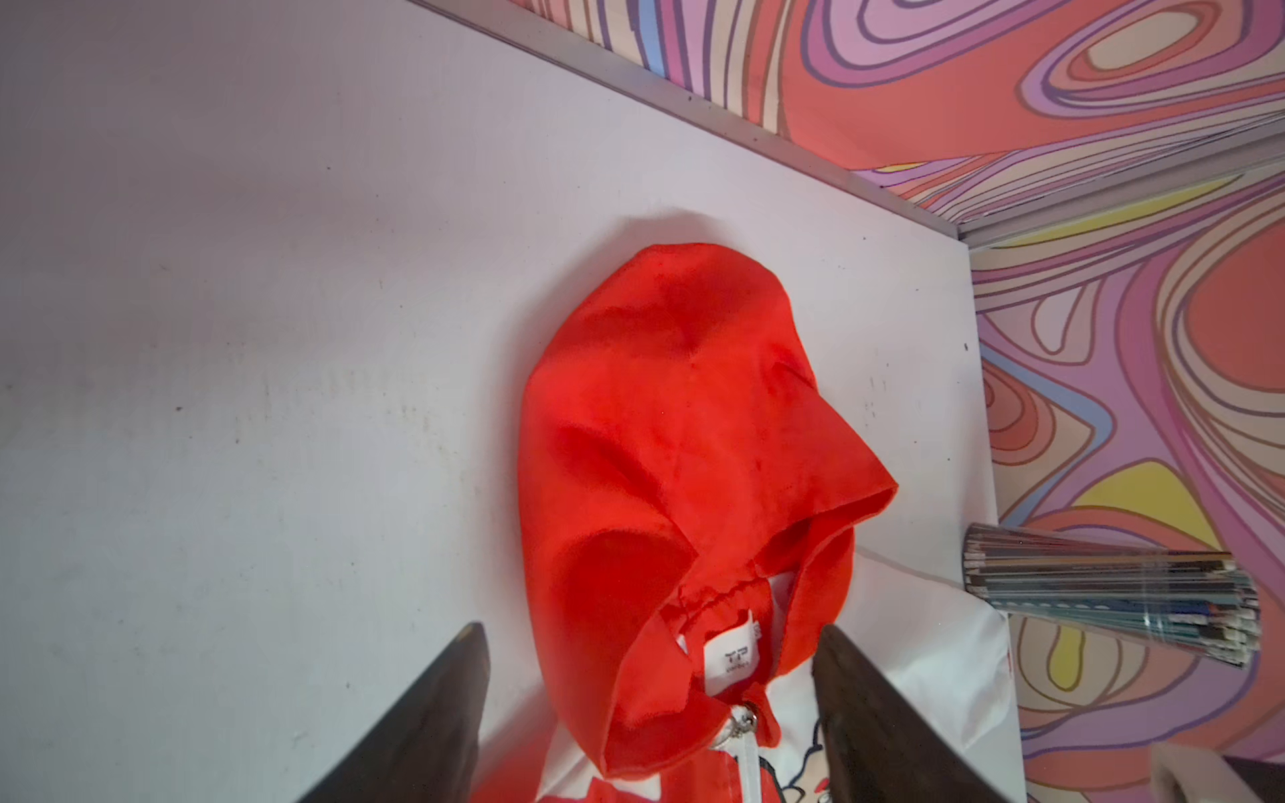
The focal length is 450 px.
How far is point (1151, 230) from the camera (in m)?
0.51
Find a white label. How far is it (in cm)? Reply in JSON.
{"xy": [733, 648], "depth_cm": 25.2}
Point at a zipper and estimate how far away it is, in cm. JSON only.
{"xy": [738, 740], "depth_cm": 24.6}
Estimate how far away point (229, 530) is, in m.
0.14
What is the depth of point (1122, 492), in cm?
52.3
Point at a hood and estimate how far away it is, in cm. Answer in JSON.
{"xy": [698, 480], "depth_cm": 22.4}
